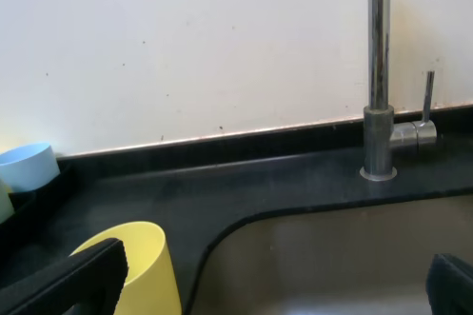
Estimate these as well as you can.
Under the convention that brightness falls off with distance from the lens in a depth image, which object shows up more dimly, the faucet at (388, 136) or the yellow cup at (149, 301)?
The faucet
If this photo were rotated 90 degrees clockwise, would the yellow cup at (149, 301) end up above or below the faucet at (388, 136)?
Above
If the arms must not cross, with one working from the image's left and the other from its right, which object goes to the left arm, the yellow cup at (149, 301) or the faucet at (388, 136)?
The yellow cup
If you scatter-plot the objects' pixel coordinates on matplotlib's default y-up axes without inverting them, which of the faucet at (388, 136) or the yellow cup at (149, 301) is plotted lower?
The faucet
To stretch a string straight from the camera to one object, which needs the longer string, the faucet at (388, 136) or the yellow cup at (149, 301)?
The faucet
